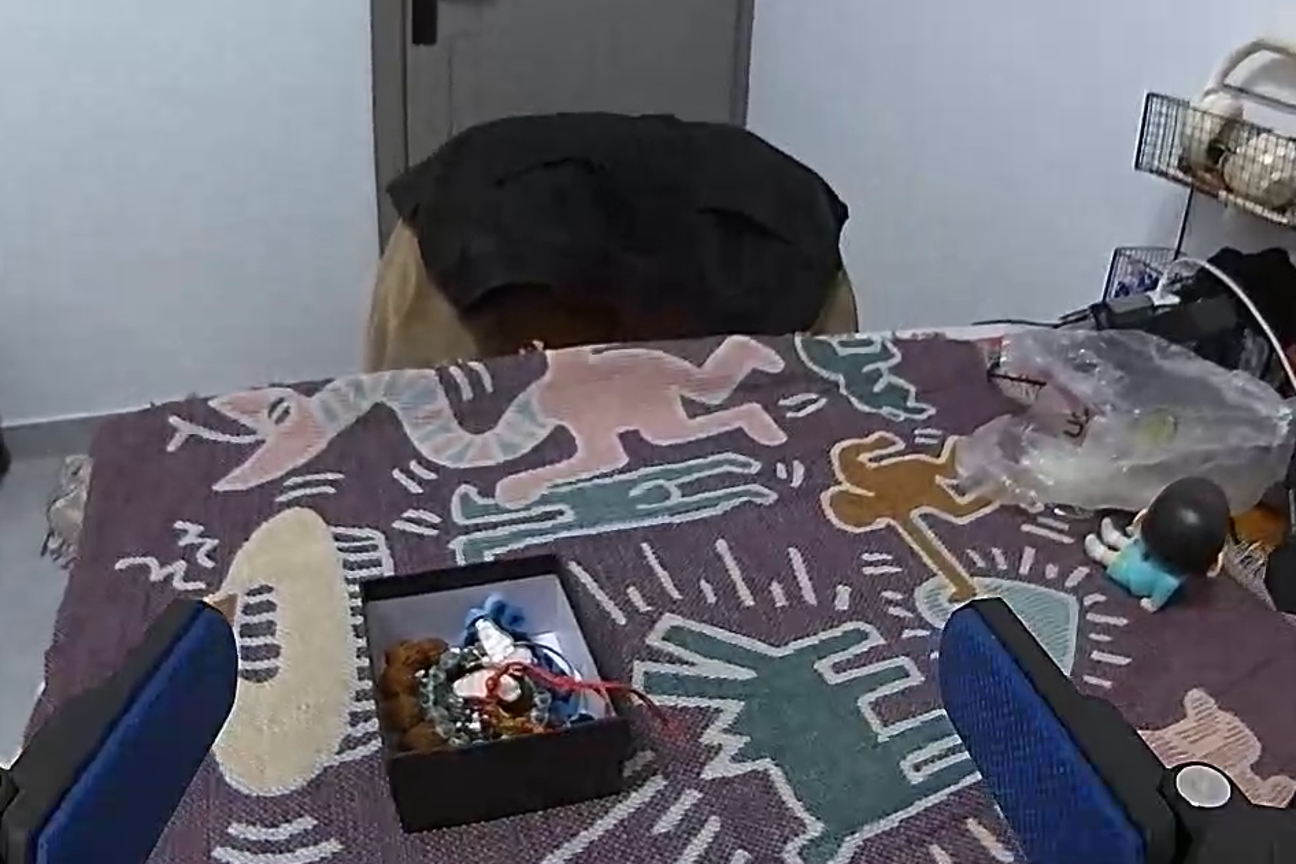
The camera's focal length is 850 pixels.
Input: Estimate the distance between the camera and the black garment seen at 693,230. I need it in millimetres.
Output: 866 mm.
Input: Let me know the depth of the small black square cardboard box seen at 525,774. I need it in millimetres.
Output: 326 mm.
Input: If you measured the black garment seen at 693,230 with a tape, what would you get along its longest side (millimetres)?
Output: 471 mm.
